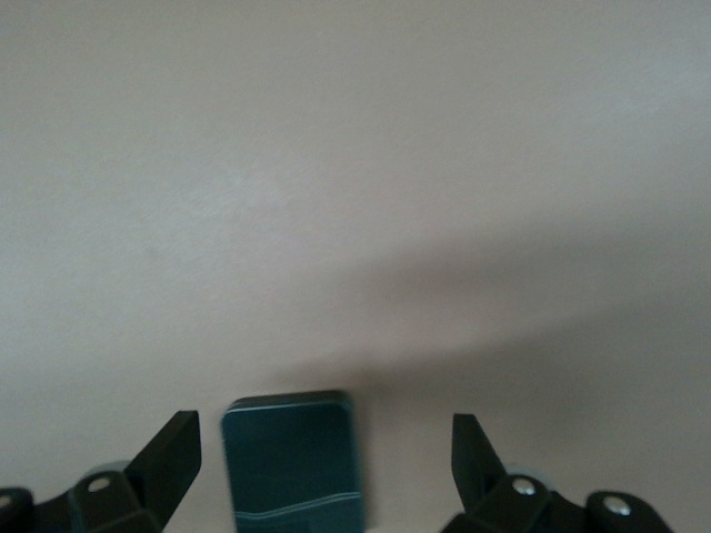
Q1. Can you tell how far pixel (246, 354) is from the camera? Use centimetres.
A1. 24.3 cm

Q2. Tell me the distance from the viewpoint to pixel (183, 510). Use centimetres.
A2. 25.2 cm

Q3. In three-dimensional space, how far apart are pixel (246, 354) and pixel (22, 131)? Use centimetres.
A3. 17.8 cm

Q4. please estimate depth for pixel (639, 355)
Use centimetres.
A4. 23.4 cm

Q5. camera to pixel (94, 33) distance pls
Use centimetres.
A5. 23.4 cm

